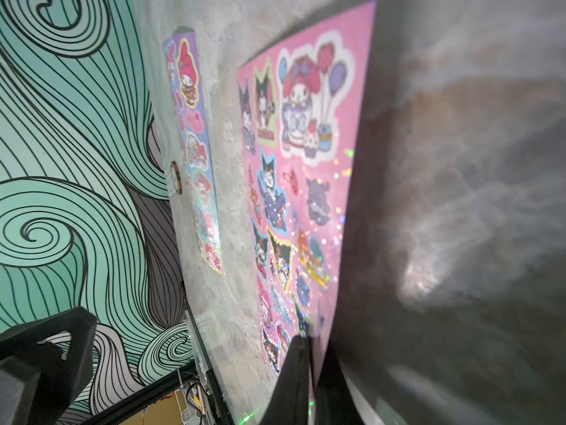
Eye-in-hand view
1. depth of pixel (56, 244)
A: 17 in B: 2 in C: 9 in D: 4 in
A
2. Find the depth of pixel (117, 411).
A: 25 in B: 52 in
A
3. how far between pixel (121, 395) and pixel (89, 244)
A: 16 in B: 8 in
A
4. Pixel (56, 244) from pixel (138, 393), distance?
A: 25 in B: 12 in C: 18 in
C
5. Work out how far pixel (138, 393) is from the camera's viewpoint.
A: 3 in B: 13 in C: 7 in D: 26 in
D
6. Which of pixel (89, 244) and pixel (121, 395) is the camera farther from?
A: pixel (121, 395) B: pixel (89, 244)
A
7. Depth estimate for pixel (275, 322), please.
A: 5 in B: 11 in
A
